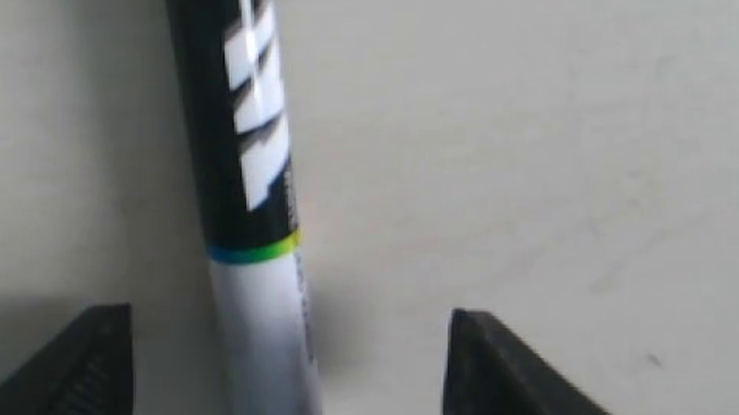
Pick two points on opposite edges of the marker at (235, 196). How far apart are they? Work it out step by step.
Physical span ~ 1.3 cm
Opposite edges: (201, 202), (291, 187)
Apparent span = sqrt((291 - 201)**2 + (202 - 187)**2) = 91 px
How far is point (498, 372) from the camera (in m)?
0.096
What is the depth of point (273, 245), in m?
0.111
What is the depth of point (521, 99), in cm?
11.9
